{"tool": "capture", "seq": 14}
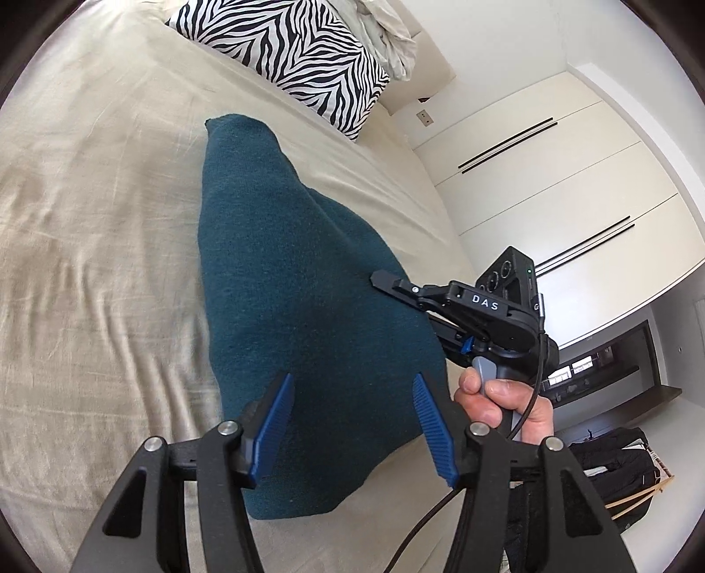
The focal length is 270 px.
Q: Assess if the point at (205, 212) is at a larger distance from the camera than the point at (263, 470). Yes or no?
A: Yes.
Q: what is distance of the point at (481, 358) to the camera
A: 21.5 cm.
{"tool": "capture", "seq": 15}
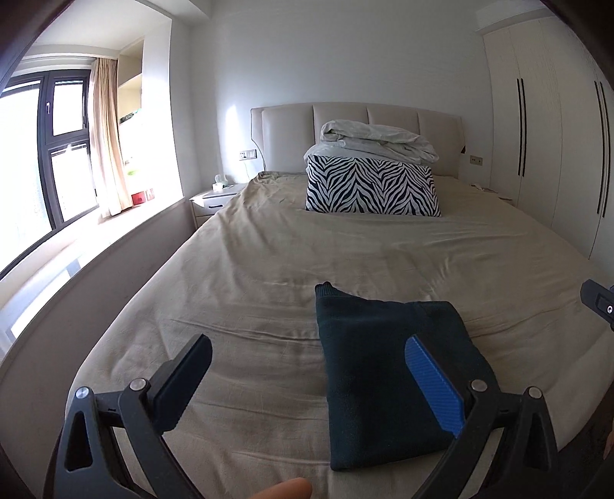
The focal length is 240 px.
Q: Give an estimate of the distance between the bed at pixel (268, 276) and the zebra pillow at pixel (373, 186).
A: 64.2 cm.
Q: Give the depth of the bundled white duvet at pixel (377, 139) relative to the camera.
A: 100.1 cm.
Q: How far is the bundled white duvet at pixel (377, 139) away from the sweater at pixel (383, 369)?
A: 107.5 cm.
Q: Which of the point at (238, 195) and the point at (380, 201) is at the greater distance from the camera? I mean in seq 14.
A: The point at (380, 201).
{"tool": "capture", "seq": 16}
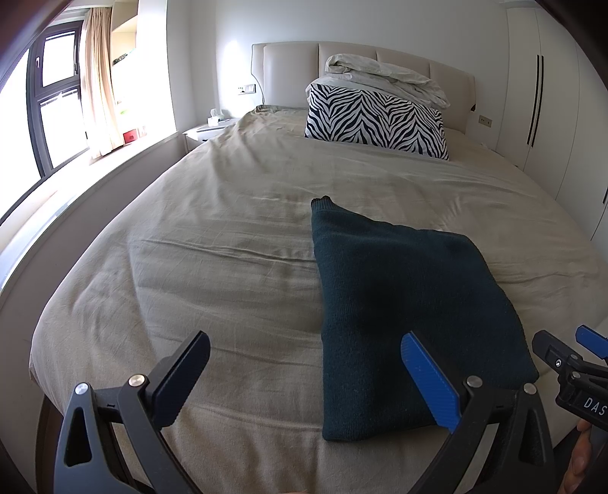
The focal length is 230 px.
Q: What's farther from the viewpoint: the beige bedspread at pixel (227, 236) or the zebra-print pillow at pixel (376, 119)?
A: The zebra-print pillow.
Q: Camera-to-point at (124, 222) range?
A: 37.4 cm.
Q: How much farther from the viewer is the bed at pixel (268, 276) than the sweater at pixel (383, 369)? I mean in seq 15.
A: 25.9 cm.
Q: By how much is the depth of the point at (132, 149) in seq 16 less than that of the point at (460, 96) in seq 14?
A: 30.8 cm.
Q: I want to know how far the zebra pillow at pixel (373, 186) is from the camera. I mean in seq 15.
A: 92.0 cm.
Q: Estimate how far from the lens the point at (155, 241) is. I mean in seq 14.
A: 14.9 cm.
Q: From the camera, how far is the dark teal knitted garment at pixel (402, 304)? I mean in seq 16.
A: 21.2 cm.
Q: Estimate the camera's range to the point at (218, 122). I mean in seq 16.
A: 167.7 cm.
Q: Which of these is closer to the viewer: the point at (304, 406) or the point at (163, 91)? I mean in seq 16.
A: The point at (304, 406).
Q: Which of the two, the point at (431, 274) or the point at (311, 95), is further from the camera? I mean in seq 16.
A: The point at (311, 95).
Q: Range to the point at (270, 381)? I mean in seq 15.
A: 29.6 cm.
